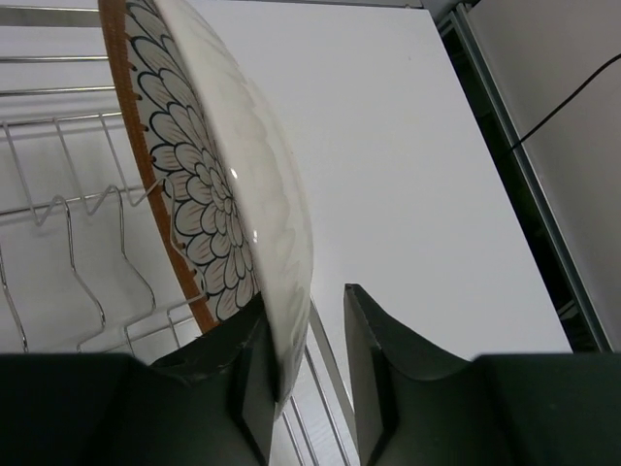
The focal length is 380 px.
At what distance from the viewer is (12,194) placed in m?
0.269

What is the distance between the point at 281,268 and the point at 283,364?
0.029 meters

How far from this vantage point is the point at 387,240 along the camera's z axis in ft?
1.393

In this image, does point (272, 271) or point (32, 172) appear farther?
point (32, 172)

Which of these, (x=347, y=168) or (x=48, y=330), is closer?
(x=48, y=330)

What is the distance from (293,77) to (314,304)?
0.247 meters

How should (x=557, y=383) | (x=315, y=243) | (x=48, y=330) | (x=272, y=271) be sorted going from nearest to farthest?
(x=557, y=383) < (x=272, y=271) < (x=48, y=330) < (x=315, y=243)

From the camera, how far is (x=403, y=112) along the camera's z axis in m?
0.487

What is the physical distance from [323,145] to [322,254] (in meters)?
0.122

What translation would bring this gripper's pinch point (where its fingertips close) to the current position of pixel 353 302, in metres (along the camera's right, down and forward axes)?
(0.014, -0.001, -0.027)

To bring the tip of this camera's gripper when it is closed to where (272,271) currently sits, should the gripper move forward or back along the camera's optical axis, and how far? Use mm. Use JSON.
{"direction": "back", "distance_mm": 48}

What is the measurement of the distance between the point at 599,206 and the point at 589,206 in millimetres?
15

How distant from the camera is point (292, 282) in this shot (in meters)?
0.113

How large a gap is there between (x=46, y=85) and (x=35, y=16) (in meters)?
0.047

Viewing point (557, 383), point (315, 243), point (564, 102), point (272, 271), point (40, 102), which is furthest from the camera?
point (564, 102)

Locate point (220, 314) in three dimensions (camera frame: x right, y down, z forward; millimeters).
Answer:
(-49, 39, 194)

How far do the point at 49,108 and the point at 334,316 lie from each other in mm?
297

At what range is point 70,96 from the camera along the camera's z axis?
30.4 cm

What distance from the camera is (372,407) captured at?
86mm

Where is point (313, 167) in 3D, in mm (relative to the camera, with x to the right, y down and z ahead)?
(-4, -74, 401)

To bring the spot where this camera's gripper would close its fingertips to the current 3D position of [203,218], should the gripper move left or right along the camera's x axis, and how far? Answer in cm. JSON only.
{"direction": "left", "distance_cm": 5.9}

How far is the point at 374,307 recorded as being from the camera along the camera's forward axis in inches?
4.54

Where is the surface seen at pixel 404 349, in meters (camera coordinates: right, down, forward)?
(0.019, 0.024, 0.083)

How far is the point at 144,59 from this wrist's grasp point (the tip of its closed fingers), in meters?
0.121

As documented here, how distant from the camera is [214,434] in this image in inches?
2.40

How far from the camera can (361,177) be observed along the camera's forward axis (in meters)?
0.429

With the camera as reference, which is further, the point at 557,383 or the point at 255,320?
the point at 255,320
